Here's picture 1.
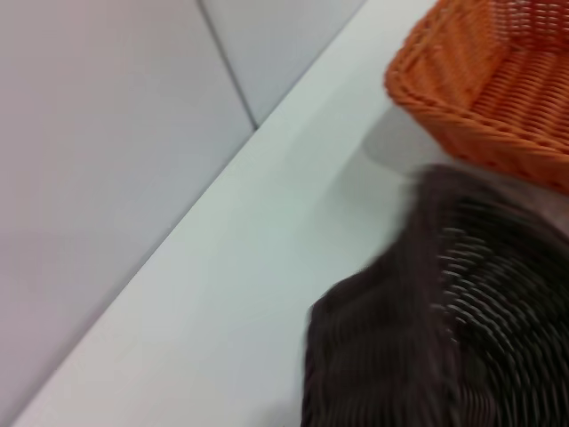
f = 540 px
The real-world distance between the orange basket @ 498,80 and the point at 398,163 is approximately 11.4 cm.
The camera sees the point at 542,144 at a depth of 34.4 cm.
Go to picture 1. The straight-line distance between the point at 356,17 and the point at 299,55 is 9.2 cm.
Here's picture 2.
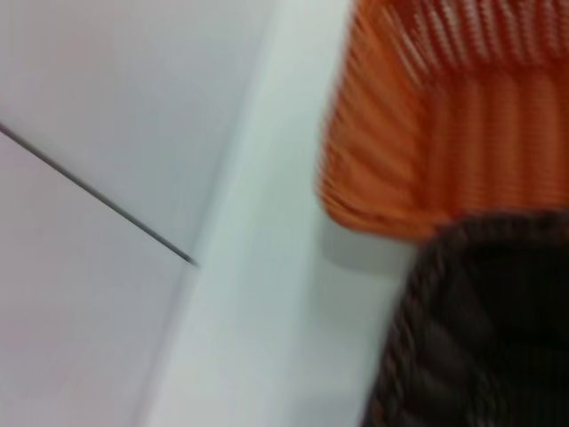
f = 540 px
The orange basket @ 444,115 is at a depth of 41.4 cm.
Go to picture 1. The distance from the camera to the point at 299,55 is 55.2 cm.
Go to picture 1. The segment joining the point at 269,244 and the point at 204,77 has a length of 15.2 cm.
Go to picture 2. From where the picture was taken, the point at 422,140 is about 41.3 cm away.
